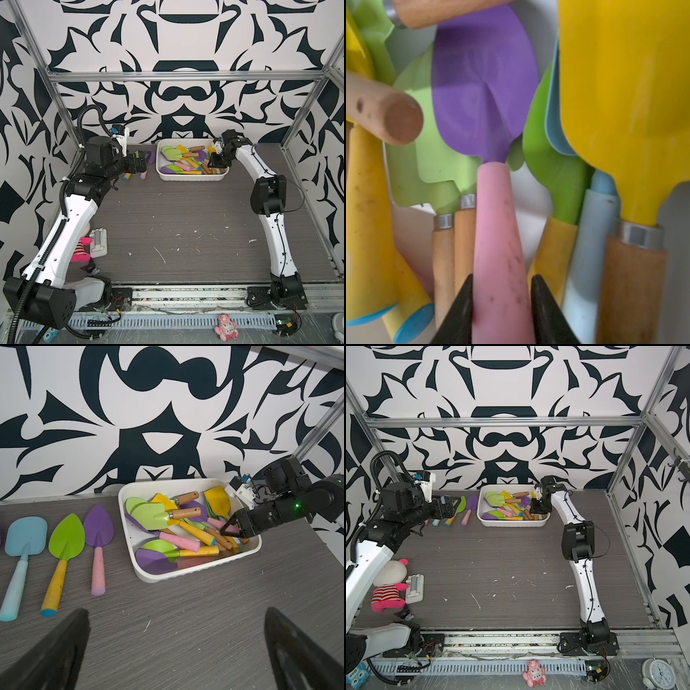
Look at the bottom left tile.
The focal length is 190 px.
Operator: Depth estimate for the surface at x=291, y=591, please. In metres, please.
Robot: Approx. 0.542 metres.
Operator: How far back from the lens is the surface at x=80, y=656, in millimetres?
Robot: Approx. 93 millimetres.
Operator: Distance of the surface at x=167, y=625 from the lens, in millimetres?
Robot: Approx. 408 millimetres.
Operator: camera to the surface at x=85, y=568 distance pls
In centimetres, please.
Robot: Approx. 42.6 centimetres.
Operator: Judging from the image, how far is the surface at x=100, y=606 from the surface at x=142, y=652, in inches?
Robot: Approx. 4.6 inches.
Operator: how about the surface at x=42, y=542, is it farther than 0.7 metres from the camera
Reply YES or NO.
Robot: NO.
